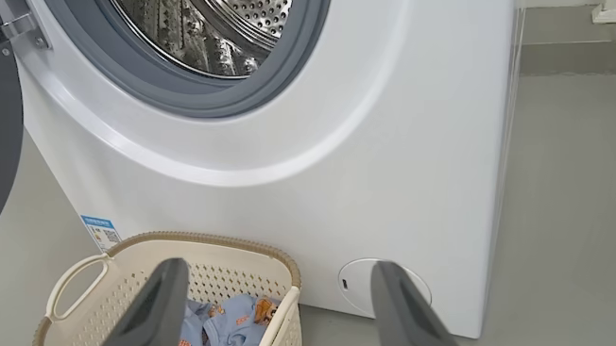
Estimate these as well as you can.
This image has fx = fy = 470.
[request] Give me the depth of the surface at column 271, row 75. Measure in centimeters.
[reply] 43.8 cm.
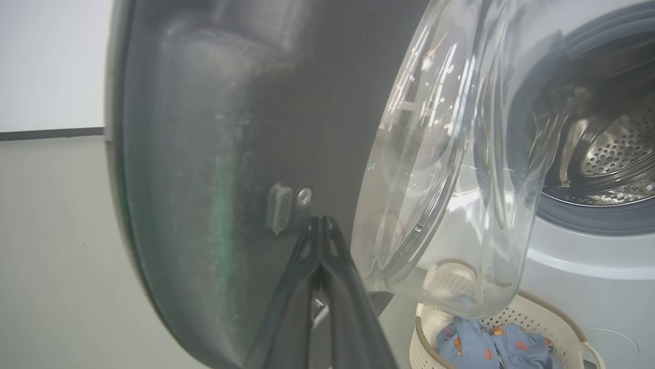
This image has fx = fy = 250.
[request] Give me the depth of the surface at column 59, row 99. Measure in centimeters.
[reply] 61.7 cm.
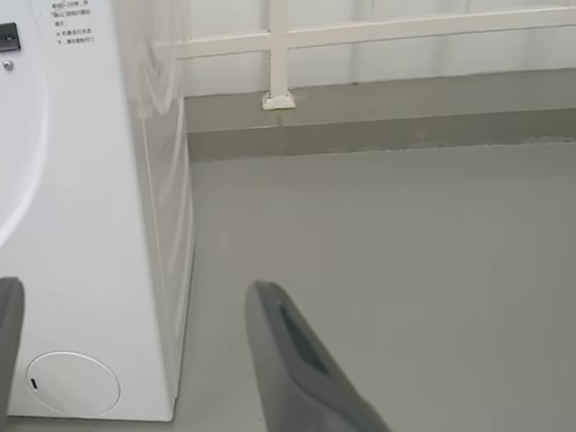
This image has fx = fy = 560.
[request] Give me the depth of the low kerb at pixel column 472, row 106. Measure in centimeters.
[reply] 129.7 cm.
